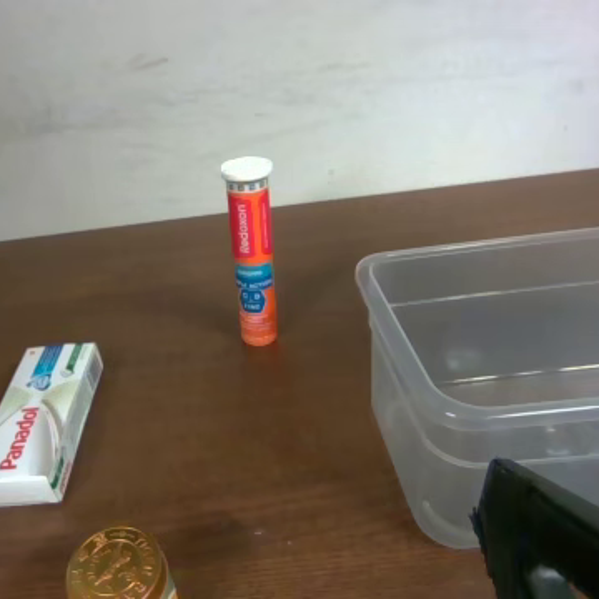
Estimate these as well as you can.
**Which way should the end effector shift to line up with the white cap seen at (245, 168), left or right? Tell me briefly.**
Right, that's it.

**I need the distance between the fingertips and the box seen at (19, 468). Tell me briefly.**
Approximately 235 mm.

**What's the forward offset of the white cap seen at (245, 168) from the fingertips along the tool axis? Tell me briefly.**
272 mm in the pointing direction.

